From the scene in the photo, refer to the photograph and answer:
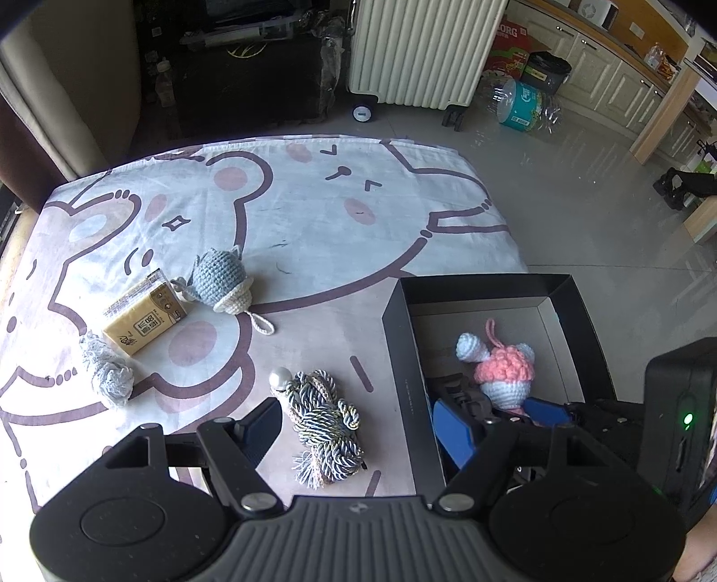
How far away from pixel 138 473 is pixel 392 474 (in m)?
0.233

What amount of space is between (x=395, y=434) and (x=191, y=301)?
0.756ft

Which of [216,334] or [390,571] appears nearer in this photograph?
[390,571]

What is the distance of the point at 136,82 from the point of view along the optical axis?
0.522 metres

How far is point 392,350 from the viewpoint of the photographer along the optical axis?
29.7 centimetres

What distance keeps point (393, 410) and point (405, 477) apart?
0.060m

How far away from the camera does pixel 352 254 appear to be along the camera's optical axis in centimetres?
35.2

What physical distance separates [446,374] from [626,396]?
0.550 meters

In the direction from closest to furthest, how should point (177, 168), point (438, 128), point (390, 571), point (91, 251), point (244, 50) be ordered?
point (390, 571)
point (91, 251)
point (177, 168)
point (244, 50)
point (438, 128)

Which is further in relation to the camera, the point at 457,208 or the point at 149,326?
the point at 457,208

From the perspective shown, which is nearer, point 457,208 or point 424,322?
point 424,322

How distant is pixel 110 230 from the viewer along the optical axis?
1.093 feet

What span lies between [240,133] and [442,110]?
1.951 ft

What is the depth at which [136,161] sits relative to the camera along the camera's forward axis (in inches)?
15.02

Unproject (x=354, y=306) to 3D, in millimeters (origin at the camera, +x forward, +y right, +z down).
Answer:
(324, -3, -21)

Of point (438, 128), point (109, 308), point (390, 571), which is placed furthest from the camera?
point (438, 128)

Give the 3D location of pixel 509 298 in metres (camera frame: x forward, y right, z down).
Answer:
(0.329, 0.160, -0.031)

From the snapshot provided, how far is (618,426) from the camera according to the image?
0.156 metres

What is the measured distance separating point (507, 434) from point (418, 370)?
14.7 centimetres

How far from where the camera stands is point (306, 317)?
0.313 metres

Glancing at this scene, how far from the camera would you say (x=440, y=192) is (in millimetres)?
421

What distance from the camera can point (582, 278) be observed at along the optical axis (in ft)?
2.108

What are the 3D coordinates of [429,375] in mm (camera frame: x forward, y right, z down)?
(300, 66, 44)
